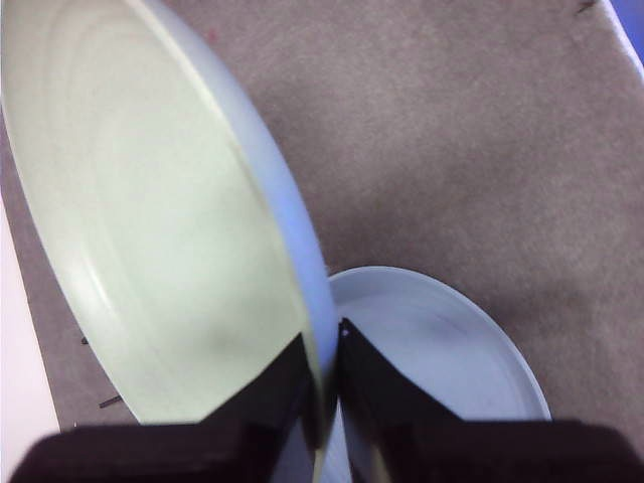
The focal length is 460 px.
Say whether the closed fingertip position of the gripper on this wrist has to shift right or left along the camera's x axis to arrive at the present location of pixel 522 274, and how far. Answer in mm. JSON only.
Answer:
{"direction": "right", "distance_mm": 110}

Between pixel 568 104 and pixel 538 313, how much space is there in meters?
0.114

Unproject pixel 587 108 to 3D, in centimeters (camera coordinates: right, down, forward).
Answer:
(13.1, -6.8, 23.4)

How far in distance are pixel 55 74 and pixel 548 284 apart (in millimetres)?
249

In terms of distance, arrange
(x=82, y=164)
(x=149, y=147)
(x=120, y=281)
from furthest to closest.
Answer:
1. (x=120, y=281)
2. (x=82, y=164)
3. (x=149, y=147)

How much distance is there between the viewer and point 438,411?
0.082 metres

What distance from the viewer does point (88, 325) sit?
8.50 inches

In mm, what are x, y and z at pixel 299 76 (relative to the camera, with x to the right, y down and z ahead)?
(-23, -124, 345)

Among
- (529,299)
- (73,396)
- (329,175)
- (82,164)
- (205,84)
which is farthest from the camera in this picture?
(73,396)

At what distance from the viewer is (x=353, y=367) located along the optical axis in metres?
0.099

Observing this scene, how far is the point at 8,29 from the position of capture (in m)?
0.154

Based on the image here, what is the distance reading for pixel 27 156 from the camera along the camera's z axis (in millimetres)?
189

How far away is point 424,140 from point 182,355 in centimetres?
19.1

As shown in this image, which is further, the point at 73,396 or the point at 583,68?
the point at 73,396

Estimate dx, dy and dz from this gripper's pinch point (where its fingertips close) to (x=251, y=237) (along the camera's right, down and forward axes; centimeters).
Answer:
(-2.4, -2.8, 0.4)

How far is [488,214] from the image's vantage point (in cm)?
26.9

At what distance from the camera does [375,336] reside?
319 millimetres

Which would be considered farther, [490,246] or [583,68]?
[490,246]

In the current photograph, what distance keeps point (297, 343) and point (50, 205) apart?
5.95 inches

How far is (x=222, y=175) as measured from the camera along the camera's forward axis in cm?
13.3

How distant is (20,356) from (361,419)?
731 mm

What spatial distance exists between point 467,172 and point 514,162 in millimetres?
27

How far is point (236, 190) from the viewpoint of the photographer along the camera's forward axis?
13.2 centimetres

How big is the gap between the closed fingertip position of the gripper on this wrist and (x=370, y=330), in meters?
0.194

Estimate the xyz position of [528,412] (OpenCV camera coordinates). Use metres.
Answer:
(0.111, 0.095, 0.257)

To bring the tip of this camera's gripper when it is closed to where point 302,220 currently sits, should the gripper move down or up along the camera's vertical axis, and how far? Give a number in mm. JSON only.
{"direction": "up", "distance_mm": 31}

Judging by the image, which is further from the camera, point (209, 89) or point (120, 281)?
point (120, 281)
